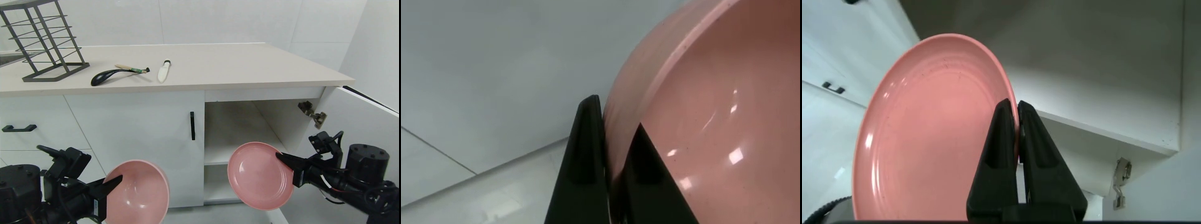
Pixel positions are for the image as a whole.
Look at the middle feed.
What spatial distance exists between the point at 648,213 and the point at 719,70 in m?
0.115

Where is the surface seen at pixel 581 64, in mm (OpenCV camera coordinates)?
(-25, -62, 355)

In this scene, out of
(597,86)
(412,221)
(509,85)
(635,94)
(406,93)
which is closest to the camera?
(635,94)

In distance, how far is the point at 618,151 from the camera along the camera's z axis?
8.9 cm

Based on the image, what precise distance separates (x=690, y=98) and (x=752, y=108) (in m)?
0.042

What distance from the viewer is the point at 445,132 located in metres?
0.330

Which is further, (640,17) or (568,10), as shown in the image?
(640,17)

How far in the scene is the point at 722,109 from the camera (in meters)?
0.170

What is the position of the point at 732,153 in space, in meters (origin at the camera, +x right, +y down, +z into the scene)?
(0.088, 0.028, 0.178)

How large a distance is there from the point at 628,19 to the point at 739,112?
19.7 centimetres

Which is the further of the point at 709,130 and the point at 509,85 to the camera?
the point at 509,85

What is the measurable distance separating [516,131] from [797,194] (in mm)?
363

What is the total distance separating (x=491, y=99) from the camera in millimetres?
320

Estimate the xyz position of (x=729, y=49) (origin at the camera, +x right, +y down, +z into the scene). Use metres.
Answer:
(0.070, -0.034, 0.147)

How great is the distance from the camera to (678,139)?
6.73 inches

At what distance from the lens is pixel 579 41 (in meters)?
0.312

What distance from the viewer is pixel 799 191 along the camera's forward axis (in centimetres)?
16.5

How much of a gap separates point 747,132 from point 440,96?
11.31 inches

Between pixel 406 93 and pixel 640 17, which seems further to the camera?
pixel 640 17

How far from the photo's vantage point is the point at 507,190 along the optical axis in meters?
0.646

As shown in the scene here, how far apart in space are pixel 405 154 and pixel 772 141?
40.2 centimetres

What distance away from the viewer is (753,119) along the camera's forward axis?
0.172 meters

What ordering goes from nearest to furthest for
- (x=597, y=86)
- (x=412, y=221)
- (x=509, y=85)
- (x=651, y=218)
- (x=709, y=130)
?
(x=651, y=218), (x=709, y=130), (x=509, y=85), (x=597, y=86), (x=412, y=221)
